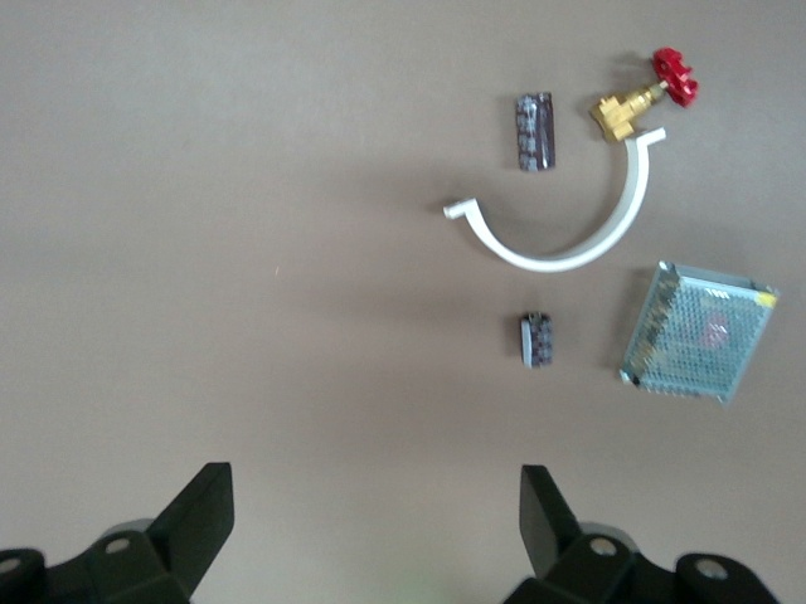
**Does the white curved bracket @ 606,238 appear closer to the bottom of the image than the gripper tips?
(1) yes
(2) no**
(2)

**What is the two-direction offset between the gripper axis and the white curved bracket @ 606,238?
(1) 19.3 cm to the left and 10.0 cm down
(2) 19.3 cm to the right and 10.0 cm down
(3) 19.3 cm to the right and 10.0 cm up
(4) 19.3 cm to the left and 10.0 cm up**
(3)

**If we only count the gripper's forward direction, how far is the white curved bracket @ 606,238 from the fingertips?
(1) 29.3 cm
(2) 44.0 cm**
(1)

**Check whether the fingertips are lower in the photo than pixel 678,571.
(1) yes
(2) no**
(2)

